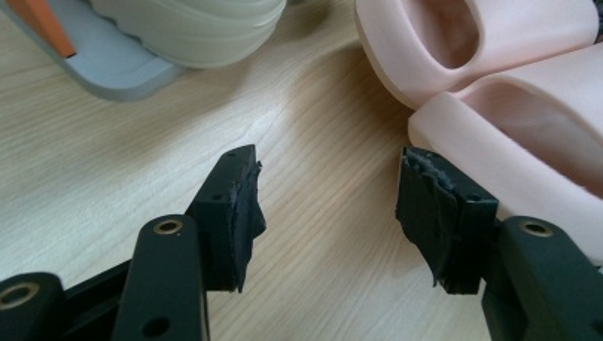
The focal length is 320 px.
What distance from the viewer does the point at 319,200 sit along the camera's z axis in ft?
0.657

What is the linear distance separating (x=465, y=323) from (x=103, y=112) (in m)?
0.252

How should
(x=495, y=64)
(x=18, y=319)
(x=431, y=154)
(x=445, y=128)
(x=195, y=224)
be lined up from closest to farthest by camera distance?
(x=18, y=319)
(x=195, y=224)
(x=431, y=154)
(x=445, y=128)
(x=495, y=64)

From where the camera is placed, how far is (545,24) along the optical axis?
190 mm

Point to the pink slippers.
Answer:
(530, 128)

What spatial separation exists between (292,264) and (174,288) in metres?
0.130

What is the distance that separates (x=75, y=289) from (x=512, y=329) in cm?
8.9

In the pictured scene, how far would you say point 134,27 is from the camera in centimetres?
16.6

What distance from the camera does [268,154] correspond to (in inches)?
7.77

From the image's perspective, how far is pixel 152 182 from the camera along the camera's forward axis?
0.539 feet

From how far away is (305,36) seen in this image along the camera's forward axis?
0.805 feet

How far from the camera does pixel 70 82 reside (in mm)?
165

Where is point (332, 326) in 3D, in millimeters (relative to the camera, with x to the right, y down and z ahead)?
(17, 85, 176)

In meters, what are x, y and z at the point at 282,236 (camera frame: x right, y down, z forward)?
(-0.011, 0.037, 0.183)

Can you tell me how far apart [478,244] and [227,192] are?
0.061 meters

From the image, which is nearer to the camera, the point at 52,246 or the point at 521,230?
the point at 521,230

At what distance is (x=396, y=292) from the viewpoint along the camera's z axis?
20.0 cm

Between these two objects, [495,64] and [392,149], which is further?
[392,149]
